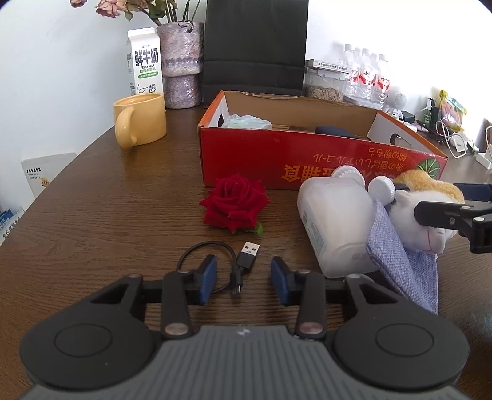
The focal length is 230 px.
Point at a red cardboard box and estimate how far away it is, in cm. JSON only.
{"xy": [287, 154], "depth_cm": 22.6}
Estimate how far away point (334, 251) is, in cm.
14.8
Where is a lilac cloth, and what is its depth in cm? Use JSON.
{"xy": [388, 254], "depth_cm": 11.3}
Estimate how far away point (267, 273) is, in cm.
16.8
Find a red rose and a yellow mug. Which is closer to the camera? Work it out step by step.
Red rose: pixel (234, 203), depth ≈ 18.8 cm
Yellow mug: pixel (139, 114), depth ≈ 32.3 cm
Compare the depths: 18.8 < 32.3
Closer: red rose
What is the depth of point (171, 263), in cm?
17.2
